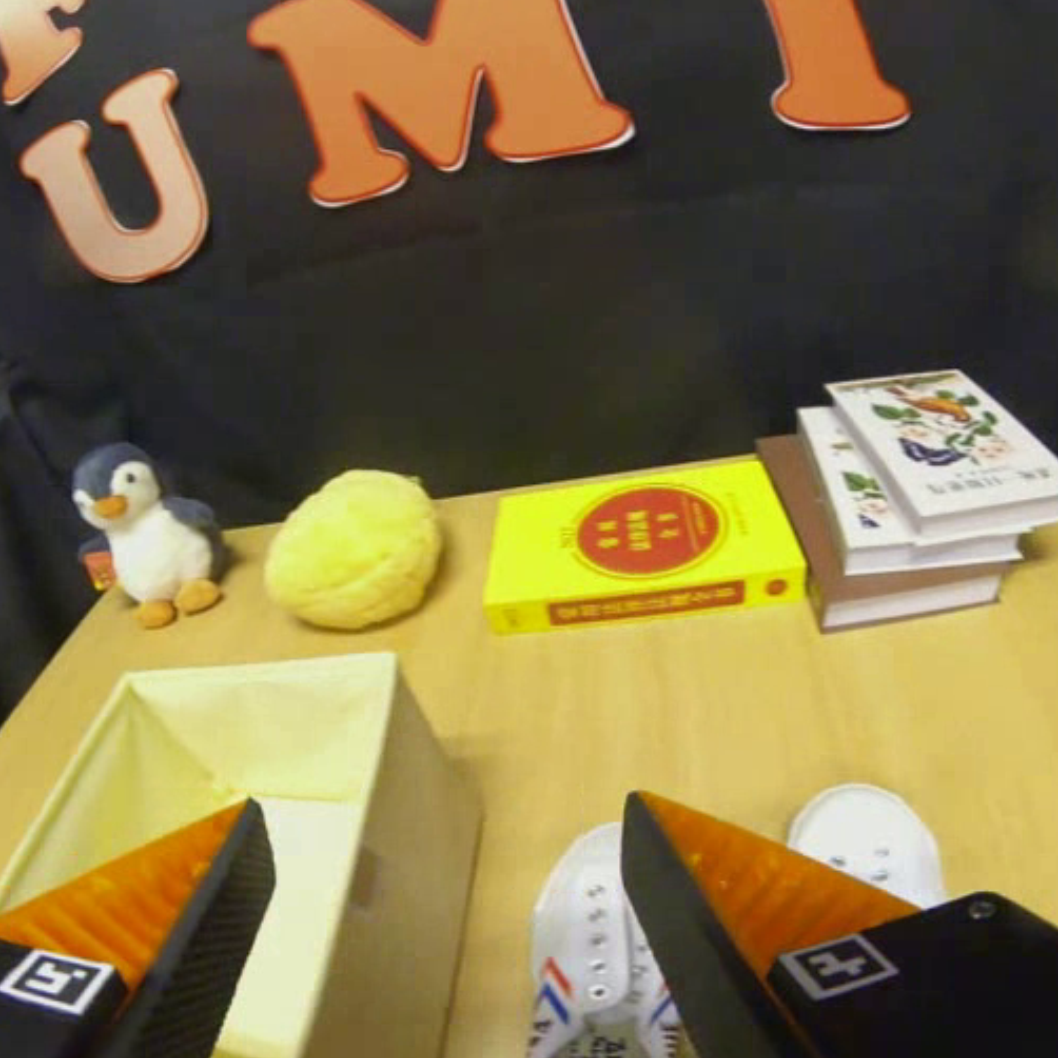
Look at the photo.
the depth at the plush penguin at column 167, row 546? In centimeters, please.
Roughly 70.9 centimeters from the viewpoint.

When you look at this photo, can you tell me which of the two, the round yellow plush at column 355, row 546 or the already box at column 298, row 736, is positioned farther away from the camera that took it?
The round yellow plush is more distant.

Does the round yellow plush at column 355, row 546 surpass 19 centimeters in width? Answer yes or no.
no

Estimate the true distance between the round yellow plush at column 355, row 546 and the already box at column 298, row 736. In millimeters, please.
Roughly 229 millimeters in a straight line.

